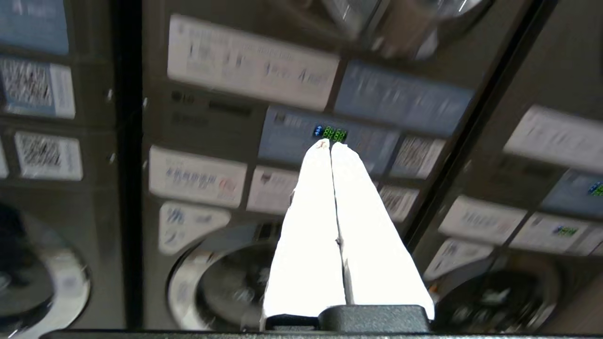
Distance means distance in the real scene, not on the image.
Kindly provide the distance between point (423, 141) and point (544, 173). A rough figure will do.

~31 centimeters.

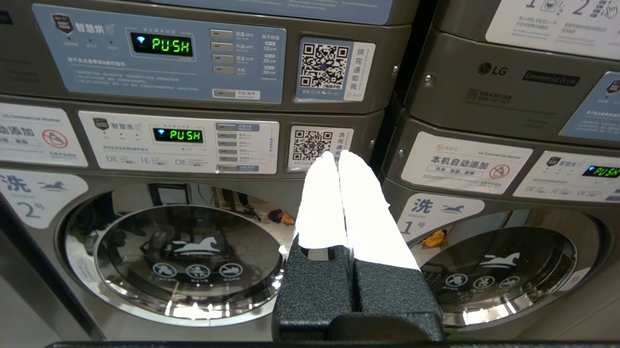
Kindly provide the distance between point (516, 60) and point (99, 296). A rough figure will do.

~95 centimeters.

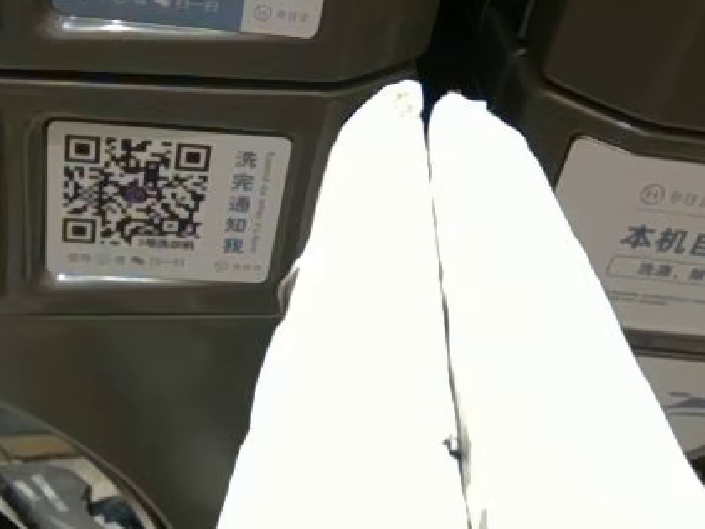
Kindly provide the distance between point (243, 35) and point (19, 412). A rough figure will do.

~25 centimeters.

